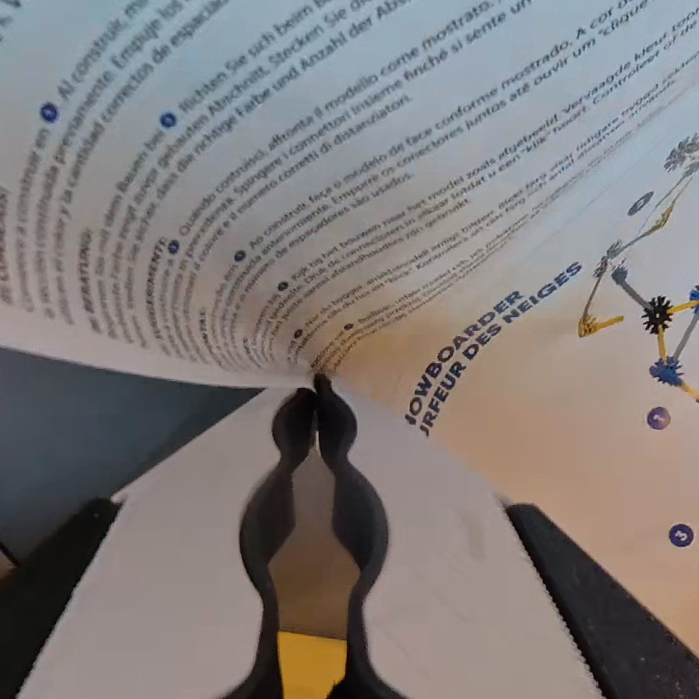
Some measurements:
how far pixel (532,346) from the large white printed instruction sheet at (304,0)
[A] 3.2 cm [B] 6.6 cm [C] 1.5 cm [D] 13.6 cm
D
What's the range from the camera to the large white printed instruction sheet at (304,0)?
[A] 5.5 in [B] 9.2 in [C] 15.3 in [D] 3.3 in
D
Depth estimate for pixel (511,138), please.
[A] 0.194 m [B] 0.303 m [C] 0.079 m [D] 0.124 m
D
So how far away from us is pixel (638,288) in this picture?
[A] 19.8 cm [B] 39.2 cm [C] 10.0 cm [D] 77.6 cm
A
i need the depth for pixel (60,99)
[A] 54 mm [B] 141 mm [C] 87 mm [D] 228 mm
C
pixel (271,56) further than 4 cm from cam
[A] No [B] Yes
B
